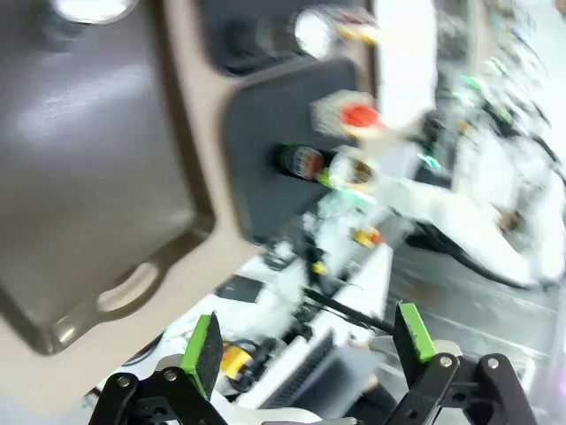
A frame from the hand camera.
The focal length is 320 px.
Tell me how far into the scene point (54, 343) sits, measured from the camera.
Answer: Estimated at 0.281 meters.
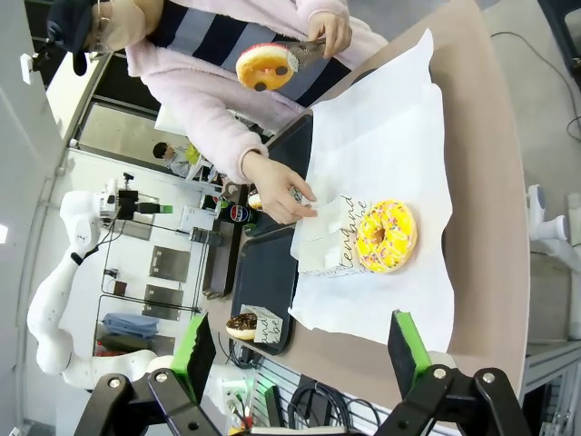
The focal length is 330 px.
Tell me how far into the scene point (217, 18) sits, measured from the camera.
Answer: Estimated at 0.648 meters.
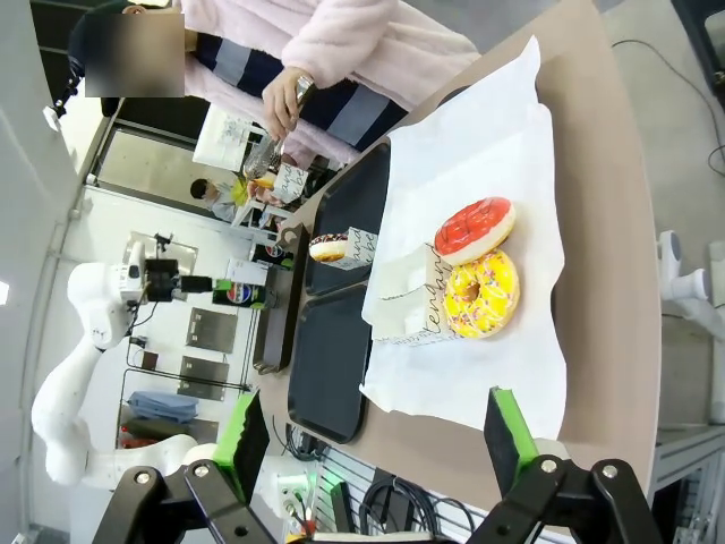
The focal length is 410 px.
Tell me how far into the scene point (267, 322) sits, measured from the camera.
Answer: Estimated at 1.156 meters.
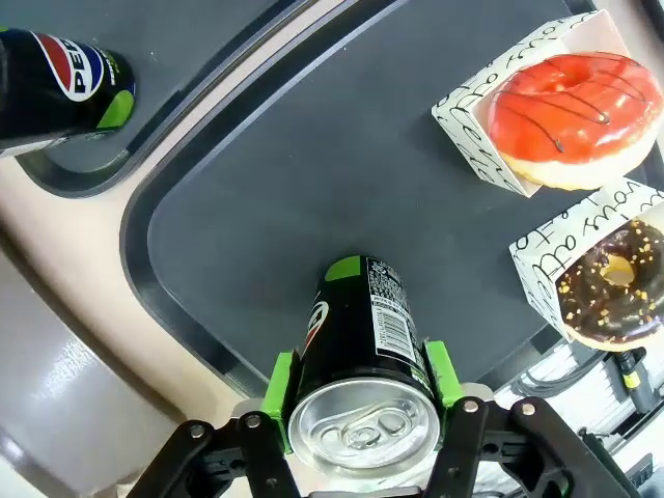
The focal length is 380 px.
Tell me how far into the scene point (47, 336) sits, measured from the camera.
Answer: Estimated at 0.226 meters.
